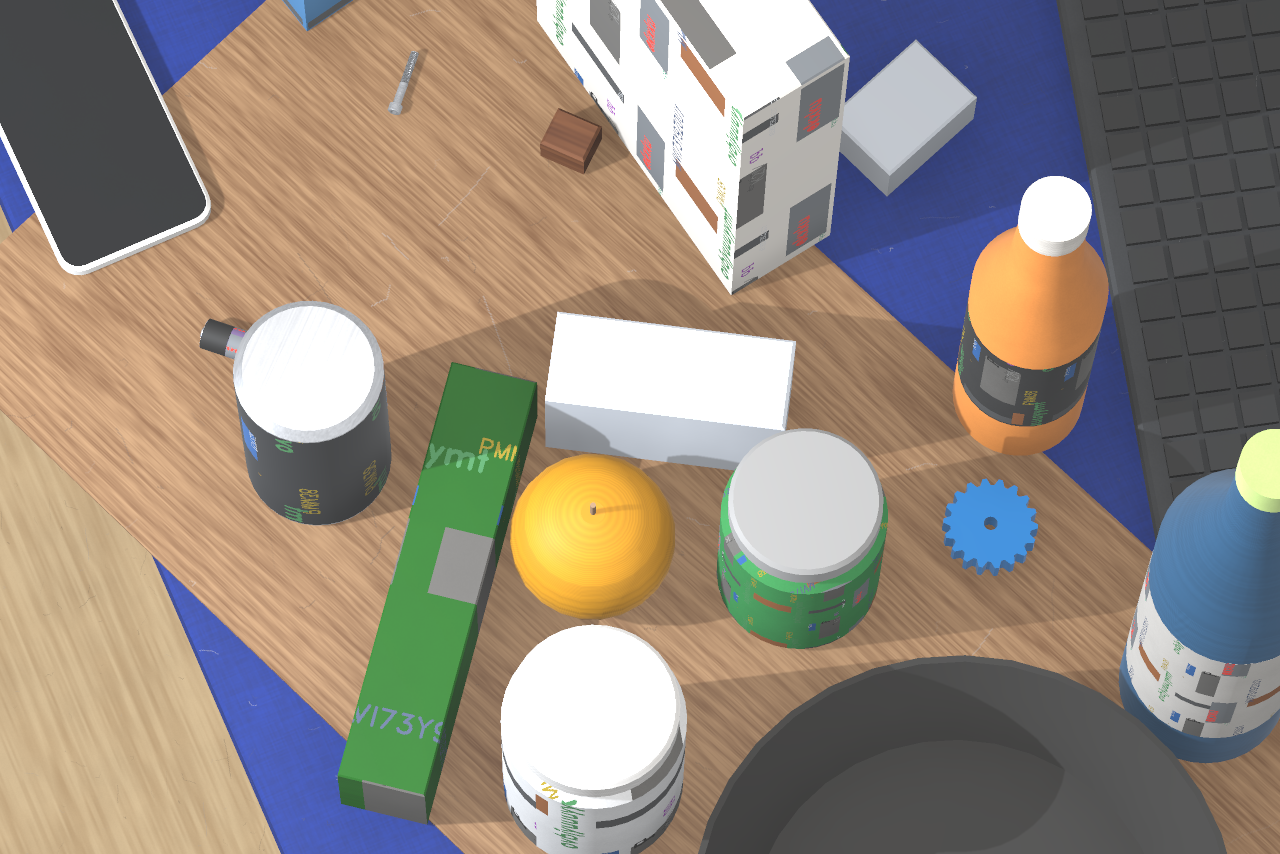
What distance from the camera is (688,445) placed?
106.42 inches

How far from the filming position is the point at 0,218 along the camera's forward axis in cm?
365.8

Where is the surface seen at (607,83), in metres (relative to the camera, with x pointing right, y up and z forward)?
(-0.015, 0.157, 2.744)

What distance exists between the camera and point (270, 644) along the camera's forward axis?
2699 millimetres

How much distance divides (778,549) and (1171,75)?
335 mm

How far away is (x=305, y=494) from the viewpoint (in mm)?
2673

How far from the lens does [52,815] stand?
3.533 metres

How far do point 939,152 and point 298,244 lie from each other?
30.1 centimetres

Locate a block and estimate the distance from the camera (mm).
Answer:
(571, 141), 2763 mm

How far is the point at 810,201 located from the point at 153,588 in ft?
3.177

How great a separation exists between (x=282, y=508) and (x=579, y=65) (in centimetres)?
25.4

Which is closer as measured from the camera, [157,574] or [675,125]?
[675,125]

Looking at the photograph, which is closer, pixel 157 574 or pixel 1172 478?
pixel 1172 478

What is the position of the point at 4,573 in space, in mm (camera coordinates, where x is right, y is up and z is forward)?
(-380, -88, 3583)

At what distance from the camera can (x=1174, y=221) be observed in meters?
2.755

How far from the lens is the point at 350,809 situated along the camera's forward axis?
8.778 ft

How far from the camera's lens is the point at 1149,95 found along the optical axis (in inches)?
109.30
